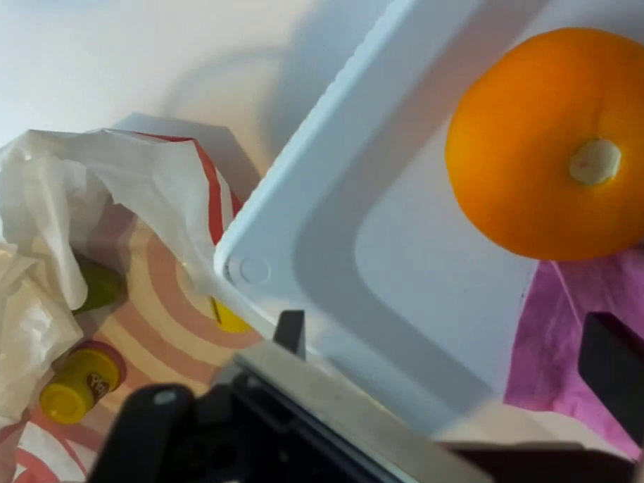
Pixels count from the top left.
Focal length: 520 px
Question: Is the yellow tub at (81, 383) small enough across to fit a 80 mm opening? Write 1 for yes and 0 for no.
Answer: 1

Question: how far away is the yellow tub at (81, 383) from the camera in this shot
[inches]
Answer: 16.2 in

